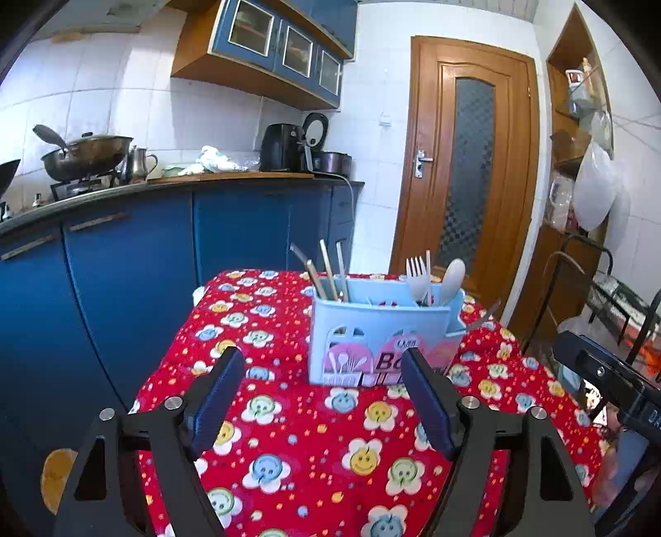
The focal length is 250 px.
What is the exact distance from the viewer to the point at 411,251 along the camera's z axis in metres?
1.593

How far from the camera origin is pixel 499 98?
972mm

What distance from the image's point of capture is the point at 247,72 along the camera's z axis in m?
0.833

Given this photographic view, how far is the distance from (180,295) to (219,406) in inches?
27.90

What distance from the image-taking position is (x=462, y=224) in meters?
1.394

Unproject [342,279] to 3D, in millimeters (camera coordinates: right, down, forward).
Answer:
(20, -4, 294)

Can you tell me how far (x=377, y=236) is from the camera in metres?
1.700

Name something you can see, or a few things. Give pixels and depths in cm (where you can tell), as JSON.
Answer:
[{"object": "wooden door", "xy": [467, 165], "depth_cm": 125.2}, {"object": "red flowered tablecloth", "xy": [314, 446], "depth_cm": 20.0}, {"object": "light blue utensil box", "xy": [372, 335], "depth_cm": 25.3}, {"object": "white fork", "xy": [416, 273], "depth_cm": 29.9}, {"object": "wok", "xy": [85, 155]}]

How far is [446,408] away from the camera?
0.222ft

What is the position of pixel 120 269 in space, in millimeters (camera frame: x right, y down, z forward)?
(-499, -32, 474)

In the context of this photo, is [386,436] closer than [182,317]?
Yes

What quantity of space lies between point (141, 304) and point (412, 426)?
67.5cm

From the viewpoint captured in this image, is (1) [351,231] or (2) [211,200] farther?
(1) [351,231]

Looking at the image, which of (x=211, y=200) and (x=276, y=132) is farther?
(x=276, y=132)

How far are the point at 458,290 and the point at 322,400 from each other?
0.721 feet

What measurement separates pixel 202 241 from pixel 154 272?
178mm

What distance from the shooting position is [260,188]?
845 mm

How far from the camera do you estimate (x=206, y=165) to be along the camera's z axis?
70.9 centimetres
